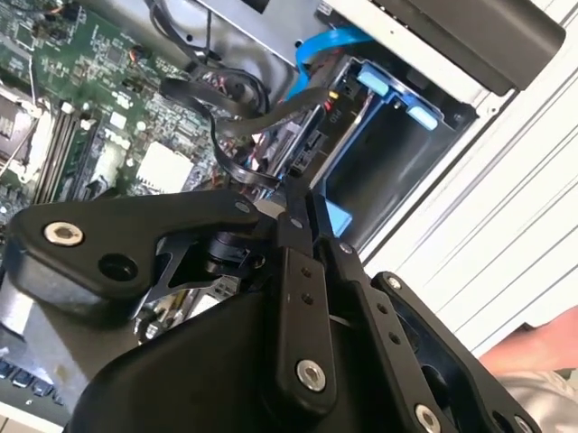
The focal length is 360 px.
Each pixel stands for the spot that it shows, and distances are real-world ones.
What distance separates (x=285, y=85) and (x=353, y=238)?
164mm

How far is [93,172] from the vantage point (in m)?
0.367

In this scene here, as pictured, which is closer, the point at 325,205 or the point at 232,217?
the point at 232,217

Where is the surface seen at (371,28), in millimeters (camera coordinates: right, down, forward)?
(37, -83, 158)

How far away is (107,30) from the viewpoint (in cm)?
30.9

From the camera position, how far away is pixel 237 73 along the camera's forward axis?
1.003ft

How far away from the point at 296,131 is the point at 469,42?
0.096 metres

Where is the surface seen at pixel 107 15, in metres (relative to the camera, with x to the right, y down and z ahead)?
(-0.160, -0.177, 0.314)

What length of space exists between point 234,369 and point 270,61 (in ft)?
0.976

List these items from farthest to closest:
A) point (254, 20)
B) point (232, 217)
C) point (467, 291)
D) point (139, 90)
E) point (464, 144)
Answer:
point (467, 291)
point (139, 90)
point (254, 20)
point (464, 144)
point (232, 217)

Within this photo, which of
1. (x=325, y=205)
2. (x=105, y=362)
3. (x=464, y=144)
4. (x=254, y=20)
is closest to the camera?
(x=105, y=362)

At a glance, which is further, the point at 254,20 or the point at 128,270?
the point at 254,20

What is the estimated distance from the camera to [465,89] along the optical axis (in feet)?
0.542

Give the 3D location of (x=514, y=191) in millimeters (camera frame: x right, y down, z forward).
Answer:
(225, -23, 352)

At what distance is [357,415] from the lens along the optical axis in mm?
70

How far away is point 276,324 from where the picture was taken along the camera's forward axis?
7.5 centimetres

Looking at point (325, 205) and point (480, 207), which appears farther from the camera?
point (480, 207)

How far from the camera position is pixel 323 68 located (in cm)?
20.3

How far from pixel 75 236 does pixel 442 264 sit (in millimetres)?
393

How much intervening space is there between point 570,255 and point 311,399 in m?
0.437

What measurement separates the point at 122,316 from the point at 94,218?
23 millimetres

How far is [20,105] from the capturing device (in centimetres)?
34.1

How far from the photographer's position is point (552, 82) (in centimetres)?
30.5
